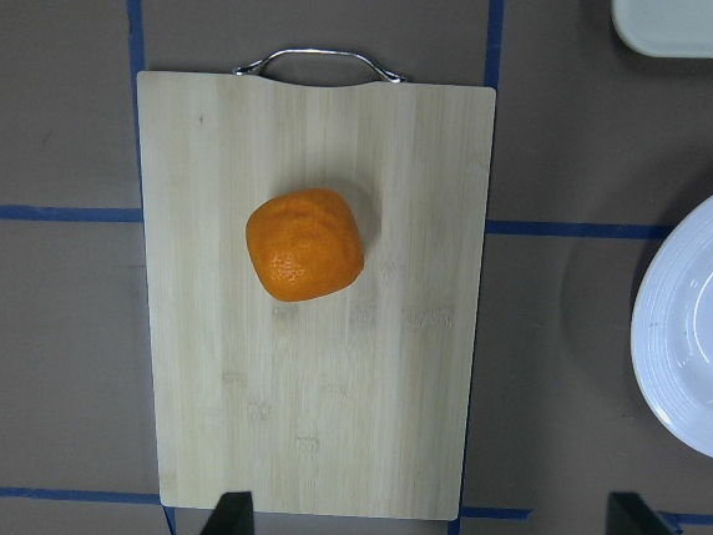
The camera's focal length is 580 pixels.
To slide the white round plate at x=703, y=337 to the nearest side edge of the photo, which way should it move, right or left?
right
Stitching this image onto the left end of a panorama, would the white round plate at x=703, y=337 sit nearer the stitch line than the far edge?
yes
